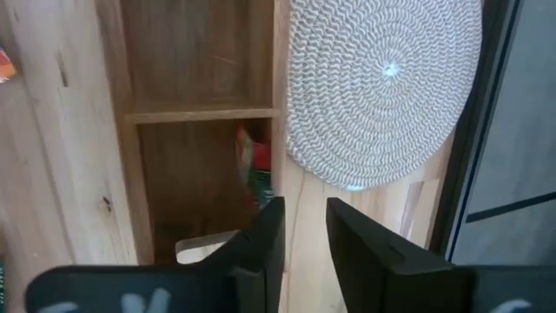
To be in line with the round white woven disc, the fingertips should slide 6.8 centimetres to the right.
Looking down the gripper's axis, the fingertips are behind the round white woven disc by 12.7 centimetres.
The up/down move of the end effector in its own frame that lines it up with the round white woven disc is 5.6 centimetres up.
